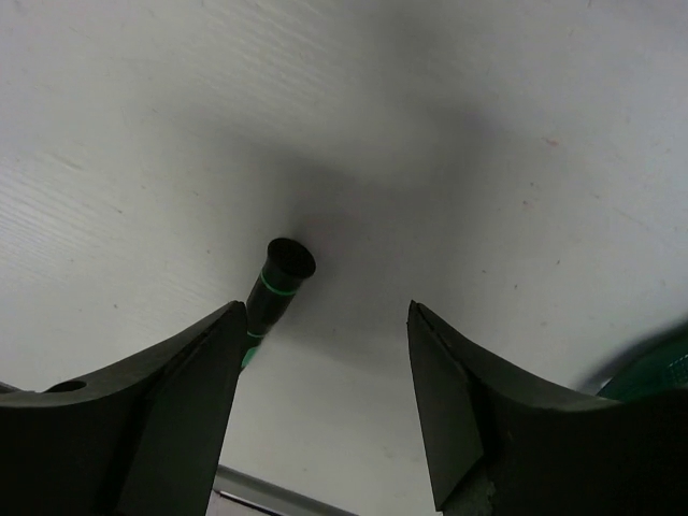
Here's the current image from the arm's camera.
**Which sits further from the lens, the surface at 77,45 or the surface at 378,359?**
surface at 378,359

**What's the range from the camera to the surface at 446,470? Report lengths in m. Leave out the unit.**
0.096

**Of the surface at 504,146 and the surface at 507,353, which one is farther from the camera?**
surface at 507,353

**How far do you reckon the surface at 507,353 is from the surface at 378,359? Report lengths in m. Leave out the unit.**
0.058

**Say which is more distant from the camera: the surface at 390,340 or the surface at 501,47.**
surface at 390,340

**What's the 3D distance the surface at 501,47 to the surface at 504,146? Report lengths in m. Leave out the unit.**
0.028

